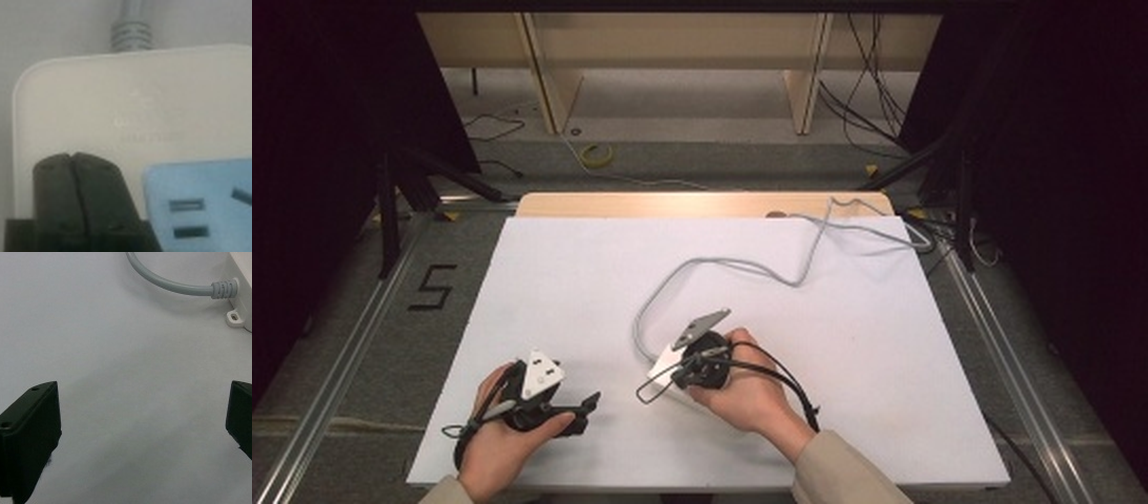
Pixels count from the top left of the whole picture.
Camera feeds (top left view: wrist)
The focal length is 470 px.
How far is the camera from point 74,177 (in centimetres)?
9.0

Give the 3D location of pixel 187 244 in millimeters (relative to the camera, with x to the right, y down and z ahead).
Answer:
(14, 27, 111)

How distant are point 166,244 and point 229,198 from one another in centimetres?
1.9

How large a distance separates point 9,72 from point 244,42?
0.079 m

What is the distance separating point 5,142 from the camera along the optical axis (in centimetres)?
14.7

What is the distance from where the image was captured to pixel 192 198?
115 mm

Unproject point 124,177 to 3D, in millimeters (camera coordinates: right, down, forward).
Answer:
(-1, 12, 116)

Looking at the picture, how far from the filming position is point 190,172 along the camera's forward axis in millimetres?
118

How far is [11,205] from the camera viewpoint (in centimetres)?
13.9

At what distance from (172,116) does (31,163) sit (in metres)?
0.038

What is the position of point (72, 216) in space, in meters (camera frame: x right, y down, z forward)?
(-0.009, 0.015, 0.079)

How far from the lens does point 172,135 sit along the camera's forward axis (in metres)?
0.122

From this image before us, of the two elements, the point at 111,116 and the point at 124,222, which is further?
the point at 111,116

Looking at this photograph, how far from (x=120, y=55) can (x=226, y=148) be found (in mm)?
37

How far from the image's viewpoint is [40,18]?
16.7cm

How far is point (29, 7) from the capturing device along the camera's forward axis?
6.64 inches

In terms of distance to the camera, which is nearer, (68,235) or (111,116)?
(68,235)

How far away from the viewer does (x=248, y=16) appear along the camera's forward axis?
0.175 m

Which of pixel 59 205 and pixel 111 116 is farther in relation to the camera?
pixel 111 116
